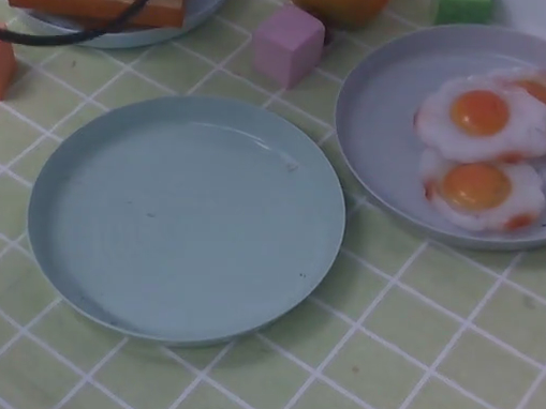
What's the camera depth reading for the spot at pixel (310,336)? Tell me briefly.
Around 0.537 m.

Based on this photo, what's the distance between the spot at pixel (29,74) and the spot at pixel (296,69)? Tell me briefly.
Roughly 0.181 m in a straight line.

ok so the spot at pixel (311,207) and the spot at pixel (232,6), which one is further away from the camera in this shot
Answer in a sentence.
The spot at pixel (232,6) is farther.

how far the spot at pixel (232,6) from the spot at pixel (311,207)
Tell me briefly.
Roughly 0.200 m in a straight line.

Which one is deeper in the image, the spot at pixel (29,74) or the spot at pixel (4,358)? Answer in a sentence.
The spot at pixel (29,74) is the farther one.

